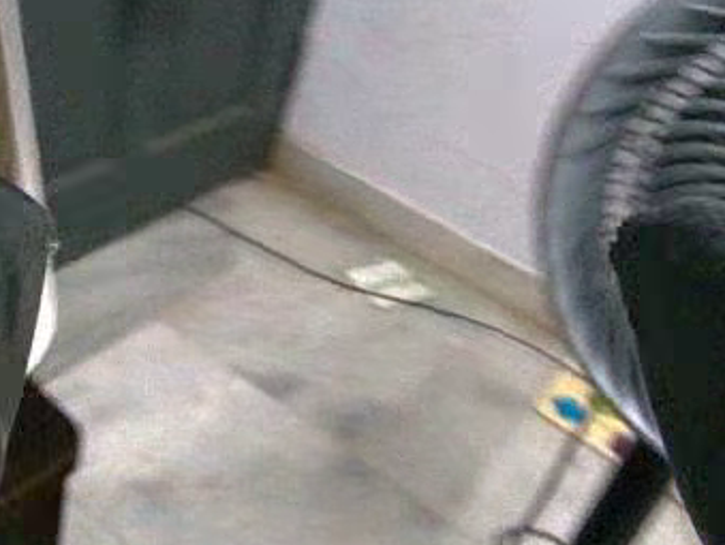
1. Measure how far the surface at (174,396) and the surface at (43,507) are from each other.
roughly 59.7cm
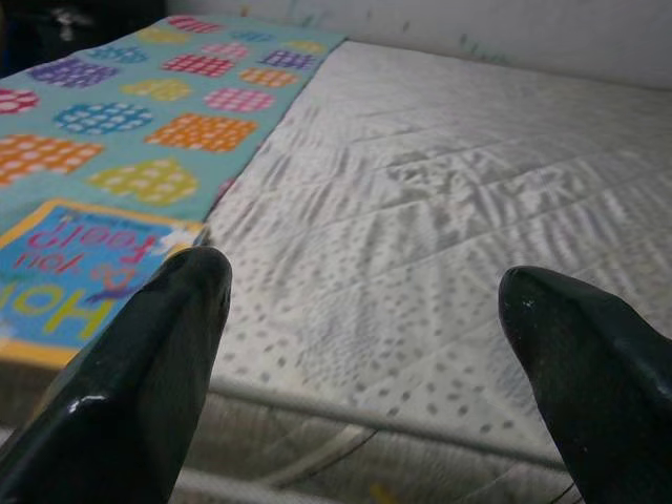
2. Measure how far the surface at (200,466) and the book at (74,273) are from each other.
roughly 18.2cm
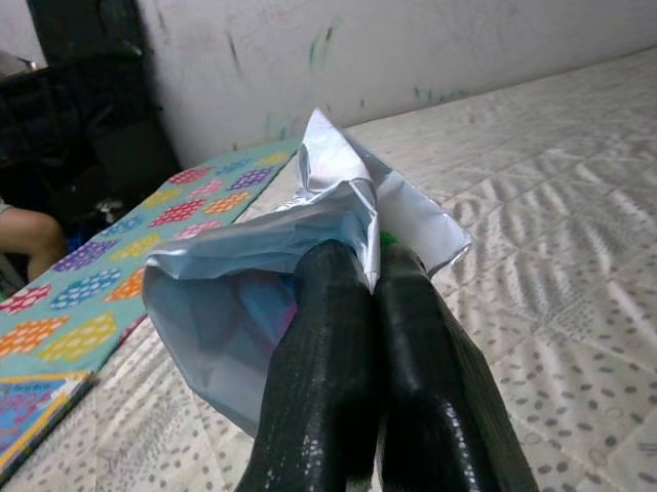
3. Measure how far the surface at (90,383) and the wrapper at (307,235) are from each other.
roughly 51.3cm
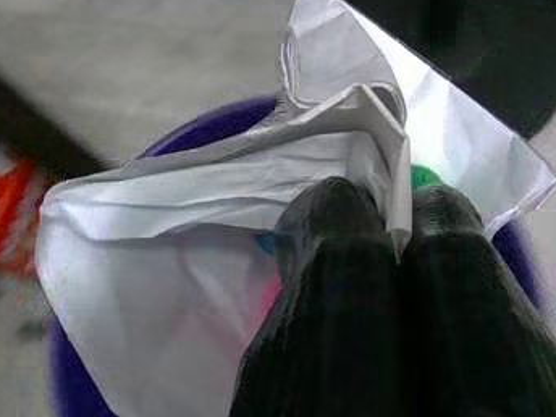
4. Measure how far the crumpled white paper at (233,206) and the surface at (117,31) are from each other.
roughly 70.6cm
